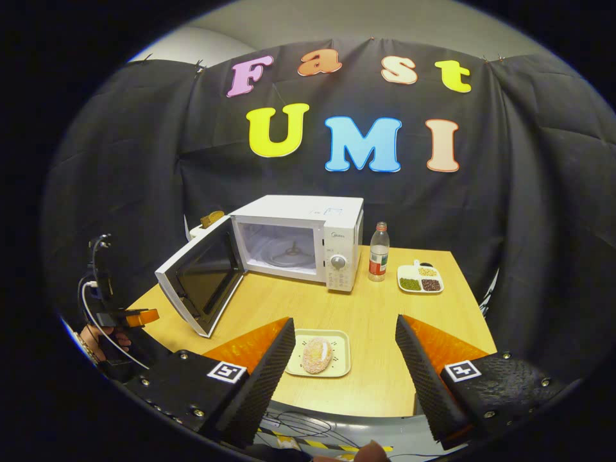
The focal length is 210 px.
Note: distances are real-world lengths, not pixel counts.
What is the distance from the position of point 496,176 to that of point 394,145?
1.710ft

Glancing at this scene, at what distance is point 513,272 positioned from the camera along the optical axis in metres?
0.485

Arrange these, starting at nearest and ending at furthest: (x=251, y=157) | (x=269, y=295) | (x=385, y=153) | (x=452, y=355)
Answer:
(x=452, y=355) → (x=269, y=295) → (x=385, y=153) → (x=251, y=157)

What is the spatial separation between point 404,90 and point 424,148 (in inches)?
14.18

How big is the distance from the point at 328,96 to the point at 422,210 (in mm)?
784

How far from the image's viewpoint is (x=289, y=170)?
38.98 inches

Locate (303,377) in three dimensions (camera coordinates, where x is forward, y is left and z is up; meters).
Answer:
(0.331, 0.028, -0.345)

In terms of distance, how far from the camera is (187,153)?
1009 millimetres

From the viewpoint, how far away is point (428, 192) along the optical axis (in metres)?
0.802

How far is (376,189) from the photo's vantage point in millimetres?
890

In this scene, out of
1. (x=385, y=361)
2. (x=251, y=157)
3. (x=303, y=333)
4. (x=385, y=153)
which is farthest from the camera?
(x=251, y=157)

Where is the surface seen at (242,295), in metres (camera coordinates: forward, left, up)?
(0.611, 0.217, -0.229)

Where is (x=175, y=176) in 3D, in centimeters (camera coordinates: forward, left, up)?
(101.2, 81.0, 36.5)

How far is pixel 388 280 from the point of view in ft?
2.075

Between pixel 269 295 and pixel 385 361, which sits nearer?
pixel 385 361

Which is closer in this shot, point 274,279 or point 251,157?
point 274,279

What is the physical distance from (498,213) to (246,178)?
129.2cm

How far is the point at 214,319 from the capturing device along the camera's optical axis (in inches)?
18.85

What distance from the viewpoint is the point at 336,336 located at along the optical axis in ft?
1.436

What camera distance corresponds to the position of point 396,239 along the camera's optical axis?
918 mm

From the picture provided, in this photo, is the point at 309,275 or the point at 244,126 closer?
the point at 309,275

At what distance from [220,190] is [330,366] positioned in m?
1.109

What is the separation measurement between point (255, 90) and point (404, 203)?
1.095 m
